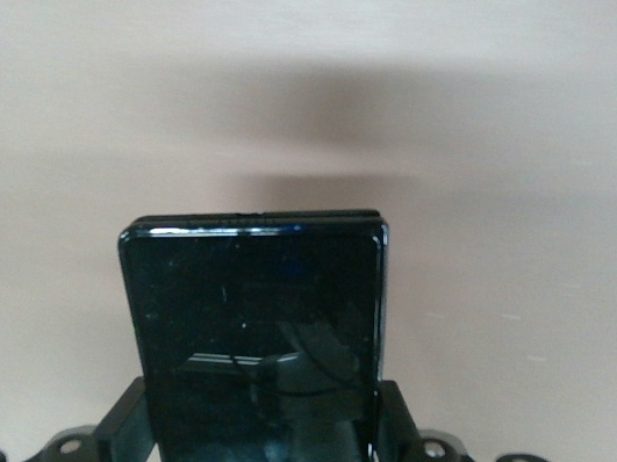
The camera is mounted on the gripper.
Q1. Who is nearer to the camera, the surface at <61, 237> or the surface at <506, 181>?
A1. the surface at <506, 181>

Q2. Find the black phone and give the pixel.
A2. <259, 359>

